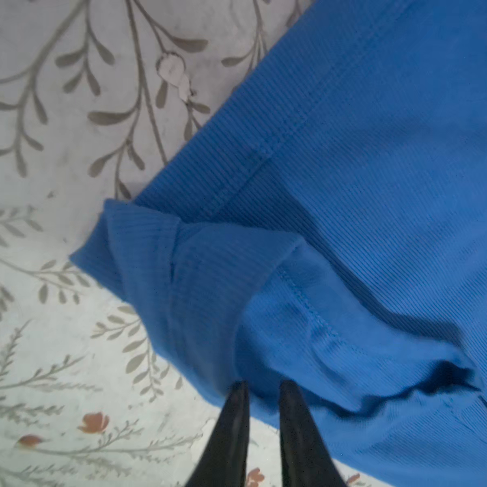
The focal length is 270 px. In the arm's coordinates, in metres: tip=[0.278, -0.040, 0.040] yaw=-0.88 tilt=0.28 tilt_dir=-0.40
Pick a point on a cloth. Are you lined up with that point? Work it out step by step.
Cloth: at (405, 239)
Going straight down, the gripper lands at: (249, 337)
Offset right in the image ≈ 0.074 m
Offset up in the image ≈ 0.038 m
Image right, in the arm's axes = (cos(yaw), sin(yaw)) = (cos(-0.88), sin(-0.88)) = (0.637, -0.771)
Image up, in the arm's axes = (-sin(yaw), cos(yaw)) = (0.771, 0.637)
Move = offset right · image right + offset up · image up = 0.074 · (0.637, -0.771) + 0.038 · (0.771, 0.637) = (0.076, -0.033) m
Target = tip + move = (0.278, -0.040) + (0.076, -0.033) = (0.354, -0.073) m
Length of the move = √(0.076² + (-0.033)²) = 0.083 m
Lined up (within 0.02 m)? 0.083 ≥ 0.02, so no
